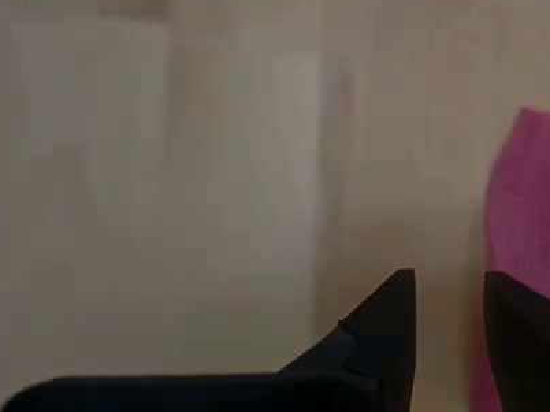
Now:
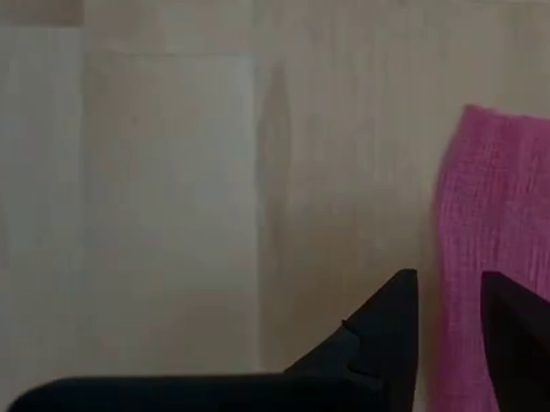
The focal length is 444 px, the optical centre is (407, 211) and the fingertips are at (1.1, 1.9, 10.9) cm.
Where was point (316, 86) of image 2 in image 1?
[381, 87]
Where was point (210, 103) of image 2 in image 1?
[281, 99]
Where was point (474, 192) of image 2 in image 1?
[525, 194]
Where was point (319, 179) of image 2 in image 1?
[377, 179]
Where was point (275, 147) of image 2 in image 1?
[338, 145]
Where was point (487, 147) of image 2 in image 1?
[540, 150]
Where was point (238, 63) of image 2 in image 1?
[311, 61]
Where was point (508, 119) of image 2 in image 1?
out of view
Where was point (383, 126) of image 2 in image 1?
[441, 128]
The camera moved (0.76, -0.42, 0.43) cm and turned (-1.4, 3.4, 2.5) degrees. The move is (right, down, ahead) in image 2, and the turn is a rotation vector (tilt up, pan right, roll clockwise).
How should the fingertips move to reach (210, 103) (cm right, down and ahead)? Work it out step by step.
In image 1: (281, 99)
Lens distortion: small
With the camera's turn undone = (281, 99) rotated by (1.4, -3.4, -2.5) degrees = (246, 91)
Parallax in x = 246 - 210 = 36 px
Pixels from centre = 246 - 407 = -161 px
Depth = (focal length * move right - pixels from centre * move ahead) / parallax = (444 * 0.76 - (-161) * 0.43) / 36 = (337.44 - (-69.23)) / 36 = 406.67 / 36 = 11.3 cm
Right of the camera = (x - centre x) * depth / focal length = (210 - 407) * 11.3 / 444 = -5.0 cm
Down from the camera = (y - centre y) * depth / focal length = (103 - 211) * 11.3 / 444 = -2.7 cm
Offset = (right, down, depth) - fingertips = (-5.0, -2.7, 11.3) - (1.1, 1.9, 10.9) = (-6.1, -4.6, 0.4) cm
If I closed now, would that point be between the fingertips? no
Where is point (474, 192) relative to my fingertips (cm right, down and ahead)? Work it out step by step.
In image 1: (525, 194)
Lens distortion: small
With the camera's turn undone = (525, 194) rotated by (1.4, -3.4, -2.5) degrees = (496, 179)
Parallax in x = 496 - 474 = 22 px
Pixels from centre = 496 - 407 = 89 px
Depth = (focal length * move right - pixels from centre * move ahead) / parallax = (444 * 0.76 - 89 * 0.43) / 22 = (337.44 - 38.27) / 22 = 299.17 / 22 = 13.6 cm
Right of the camera = (x - centre x) * depth / focal length = (474 - 407) * 13.6 / 444 = 2.1 cm
Down from the camera = (y - centre y) * depth / focal length = (192 - 211) * 13.6 / 444 = -0.6 cm
Offset = (right, down, depth) - fingertips = (2.1, -0.6, 13.6) - (1.1, 1.9, 10.9) = (1.0, -2.5, 2.7) cm
If I closed now, would that point be between the fingertips? no
